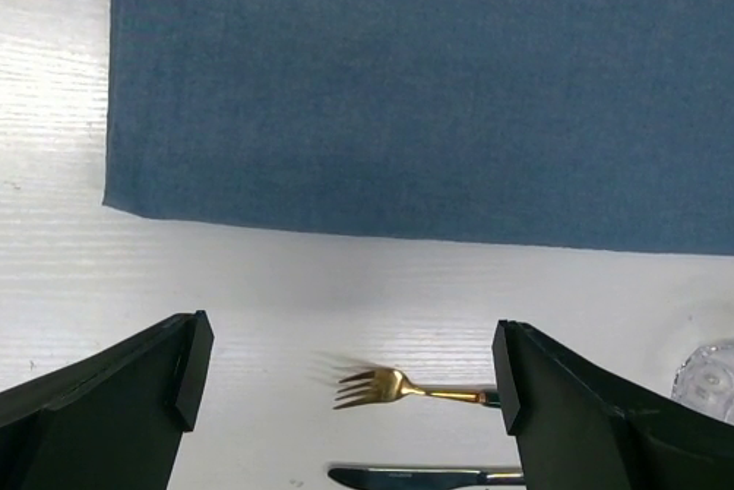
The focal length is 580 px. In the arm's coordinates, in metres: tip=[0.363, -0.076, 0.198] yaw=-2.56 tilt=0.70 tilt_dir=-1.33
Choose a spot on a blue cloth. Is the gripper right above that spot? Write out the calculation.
Blue cloth: at (607, 79)
Where the gripper would land: (273, 224)
Error right in the image ≈ 0.201 m
Error up in the image ≈ 0.082 m
Image right, in the arm's axes = (cos(yaw), sin(yaw)) = (cos(-2.56), sin(-2.56)) = (-0.836, -0.549)
Image up, in the arm's axes = (-sin(yaw), cos(yaw)) = (0.549, -0.836)
Move = error right * image right + error up * image up = 0.201 * (-0.836, -0.549) + 0.082 * (0.549, -0.836) = (-0.123, -0.179) m
New position = tip + move = (0.363, -0.076) + (-0.123, -0.179) = (0.240, -0.255) m
Distance to move = sqrt((-0.123)^2 + (-0.179)^2) = 0.217 m
Lined up (within 0.02 m)? 0.217 >= 0.02, so no
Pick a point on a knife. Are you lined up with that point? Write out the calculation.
Knife: at (373, 480)
Where the gripper would land: (273, 224)
Error right in the image ≈ 0.063 m
Error up in the image ≈ -0.178 m
Image right, in the arm's axes = (cos(yaw), sin(yaw)) = (cos(-2.56), sin(-2.56)) = (-0.836, -0.549)
Image up, in the arm's axes = (-sin(yaw), cos(yaw)) = (0.549, -0.836)
Move = error right * image right + error up * image up = 0.063 * (-0.836, -0.549) + (-0.178) * (0.549, -0.836) = (-0.150, 0.114) m
New position = tip + move = (0.363, -0.076) + (-0.150, 0.114) = (0.213, 0.038) m
Distance to move = sqrt((-0.150)^2 + 0.114^2) = 0.188 m
Lined up (within 0.02 m)? 0.188 >= 0.02, so no
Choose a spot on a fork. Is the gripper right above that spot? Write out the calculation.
Fork: at (382, 385)
Where the gripper would land: (273, 224)
Error right in the image ≈ 0.067 m
Error up in the image ≈ -0.107 m
Image right, in the arm's axes = (cos(yaw), sin(yaw)) = (cos(-2.56), sin(-2.56)) = (-0.836, -0.549)
Image up, in the arm's axes = (-sin(yaw), cos(yaw)) = (0.549, -0.836)
Move = error right * image right + error up * image up = 0.067 * (-0.836, -0.549) + (-0.107) * (0.549, -0.836) = (-0.115, 0.053) m
New position = tip + move = (0.363, -0.076) + (-0.115, 0.053) = (0.248, -0.023) m
Distance to move = sqrt((-0.115)^2 + 0.053^2) = 0.127 m
Lined up (within 0.02 m)? 0.127 >= 0.02, so no
